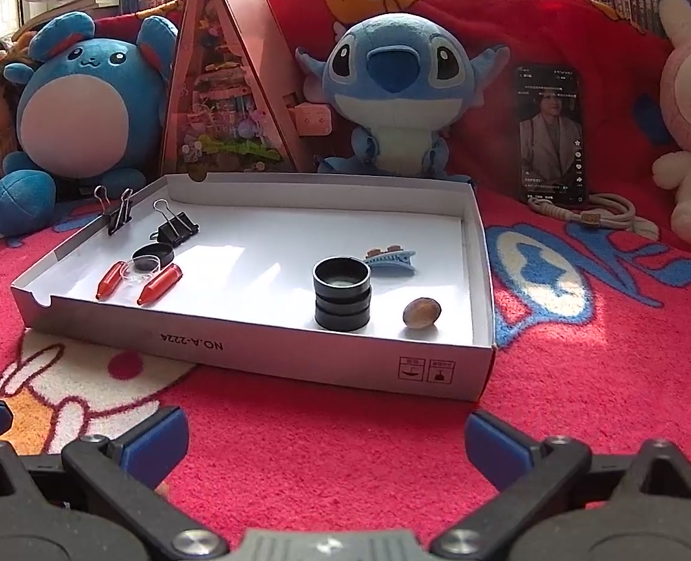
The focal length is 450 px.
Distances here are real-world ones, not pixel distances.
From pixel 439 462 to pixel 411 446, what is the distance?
0.015 m

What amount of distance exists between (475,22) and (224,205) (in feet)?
1.137

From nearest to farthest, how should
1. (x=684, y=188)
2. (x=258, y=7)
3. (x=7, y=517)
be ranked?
(x=7, y=517) → (x=684, y=188) → (x=258, y=7)

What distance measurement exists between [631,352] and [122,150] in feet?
1.718

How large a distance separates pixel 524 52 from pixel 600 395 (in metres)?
0.398

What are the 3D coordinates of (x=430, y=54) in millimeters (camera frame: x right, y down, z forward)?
(77, -205, 372)

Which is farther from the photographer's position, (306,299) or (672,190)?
(672,190)

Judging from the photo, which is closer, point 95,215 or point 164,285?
point 164,285

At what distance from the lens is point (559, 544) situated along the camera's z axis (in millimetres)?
50

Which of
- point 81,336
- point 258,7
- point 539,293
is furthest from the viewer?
point 258,7

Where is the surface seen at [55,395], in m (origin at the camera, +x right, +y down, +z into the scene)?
(-0.162, 0.063, 0.213)

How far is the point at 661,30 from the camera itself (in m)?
0.390

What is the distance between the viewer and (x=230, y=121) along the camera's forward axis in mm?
462

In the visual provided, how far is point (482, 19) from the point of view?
0.447 metres

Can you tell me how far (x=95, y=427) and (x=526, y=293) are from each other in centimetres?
27.5

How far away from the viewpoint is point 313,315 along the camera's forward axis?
27.9 cm

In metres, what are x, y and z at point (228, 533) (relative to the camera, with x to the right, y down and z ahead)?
(-0.046, 0.100, 0.155)

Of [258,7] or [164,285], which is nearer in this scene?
[164,285]

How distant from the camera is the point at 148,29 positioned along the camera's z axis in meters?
0.436

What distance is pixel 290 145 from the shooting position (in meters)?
0.449

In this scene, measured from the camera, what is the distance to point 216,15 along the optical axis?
398mm

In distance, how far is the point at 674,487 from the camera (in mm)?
65

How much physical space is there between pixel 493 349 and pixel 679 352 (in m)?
0.152
